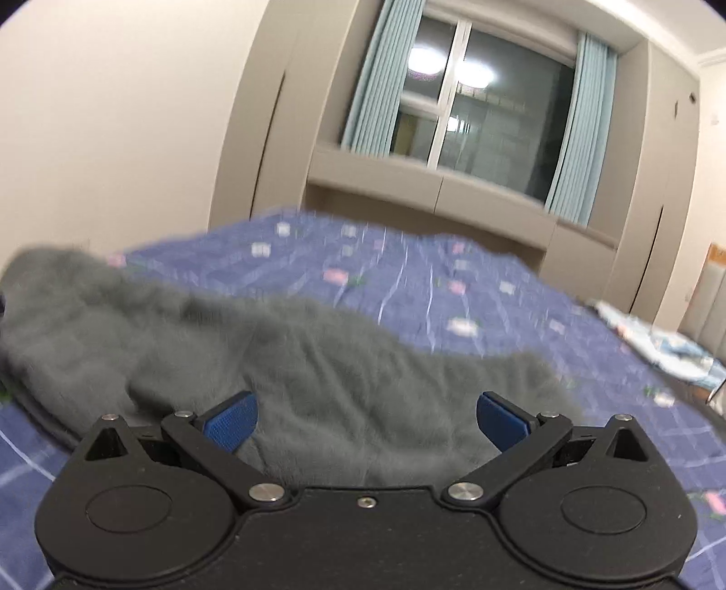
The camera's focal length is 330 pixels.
What's the depth of pixel [576, 204] in this frame? I need it in centimetres. 193.0 cm
Ranking pixel [374, 374] and pixel [386, 40] by distance from the camera, which comes out farther? pixel [386, 40]
From the camera, how far is pixel [609, 357]? I need it in centimetres. 49.1 cm
Compare pixel [523, 52] with pixel [162, 452]: which one is closer to the camera? pixel [162, 452]
What's the z-distance of pixel [168, 110] from the camera? I need it in centimetres. 109.9 cm
Distance between pixel [609, 357] and pixel [374, 374] please
I need it in centimetres. 51.7 cm
Work out how far pixel [162, 452] is from pixel [576, 204]. I need it in centimetres. 250.6 cm
